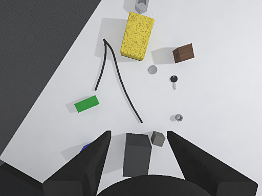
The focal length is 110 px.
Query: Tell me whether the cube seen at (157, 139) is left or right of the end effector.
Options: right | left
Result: right
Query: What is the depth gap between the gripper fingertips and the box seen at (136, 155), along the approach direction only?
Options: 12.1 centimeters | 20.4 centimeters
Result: 12.1 centimeters
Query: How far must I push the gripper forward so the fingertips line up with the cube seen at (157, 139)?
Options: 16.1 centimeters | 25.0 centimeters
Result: 16.1 centimeters
